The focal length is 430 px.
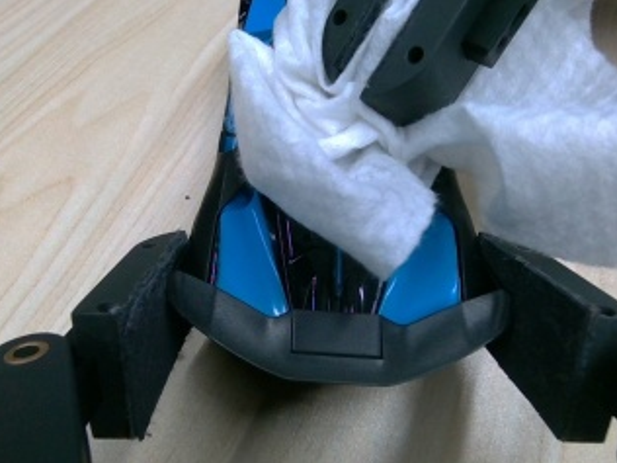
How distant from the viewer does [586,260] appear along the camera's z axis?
66mm

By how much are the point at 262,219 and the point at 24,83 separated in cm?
13.3

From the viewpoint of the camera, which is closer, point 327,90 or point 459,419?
point 327,90

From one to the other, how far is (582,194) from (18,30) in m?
0.207

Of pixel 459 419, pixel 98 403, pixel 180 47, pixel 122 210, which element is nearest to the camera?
pixel 98 403

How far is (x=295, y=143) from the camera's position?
0.074 meters

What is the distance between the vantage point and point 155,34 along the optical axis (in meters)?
0.169

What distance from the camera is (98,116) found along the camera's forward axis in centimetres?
14.8

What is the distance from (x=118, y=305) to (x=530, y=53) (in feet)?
0.274

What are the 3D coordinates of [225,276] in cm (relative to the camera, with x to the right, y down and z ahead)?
(-1.6, 0.8, 7.9)

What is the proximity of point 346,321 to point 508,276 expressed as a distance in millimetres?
32

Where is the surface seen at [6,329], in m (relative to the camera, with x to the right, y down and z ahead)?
(-0.082, 0.027, 0.112)

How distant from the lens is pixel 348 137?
8.1 cm

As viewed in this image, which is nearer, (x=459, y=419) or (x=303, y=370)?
(x=303, y=370)

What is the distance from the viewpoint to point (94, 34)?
0.169 m

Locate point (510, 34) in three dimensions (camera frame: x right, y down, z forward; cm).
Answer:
(3.7, -3.6, 7.8)

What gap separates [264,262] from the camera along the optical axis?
3.14 inches

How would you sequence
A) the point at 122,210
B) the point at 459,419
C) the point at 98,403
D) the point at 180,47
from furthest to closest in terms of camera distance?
the point at 180,47
the point at 122,210
the point at 459,419
the point at 98,403

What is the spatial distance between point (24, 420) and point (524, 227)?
0.257 ft

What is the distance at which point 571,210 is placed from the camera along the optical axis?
7.0cm

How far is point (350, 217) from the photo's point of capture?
7.3 cm

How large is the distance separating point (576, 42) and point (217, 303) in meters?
0.079

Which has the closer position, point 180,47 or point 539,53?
point 539,53
